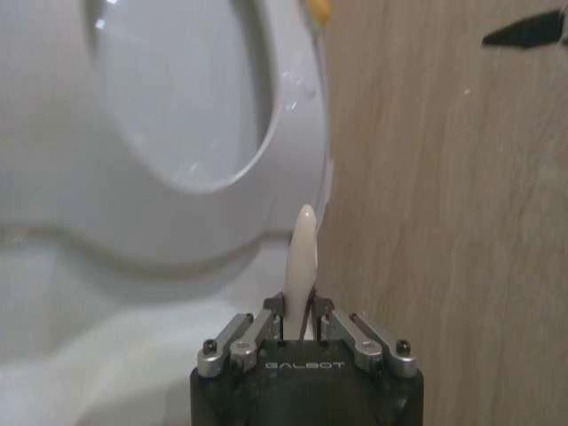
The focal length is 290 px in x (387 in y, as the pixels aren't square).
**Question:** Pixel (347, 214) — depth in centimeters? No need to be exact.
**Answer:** 77 cm.

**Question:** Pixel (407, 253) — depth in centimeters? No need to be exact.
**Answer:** 64 cm.

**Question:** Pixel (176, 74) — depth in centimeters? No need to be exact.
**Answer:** 36 cm.

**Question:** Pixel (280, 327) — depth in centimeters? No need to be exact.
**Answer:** 17 cm.

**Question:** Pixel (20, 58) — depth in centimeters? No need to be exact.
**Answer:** 22 cm.

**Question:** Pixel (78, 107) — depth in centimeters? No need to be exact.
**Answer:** 23 cm.

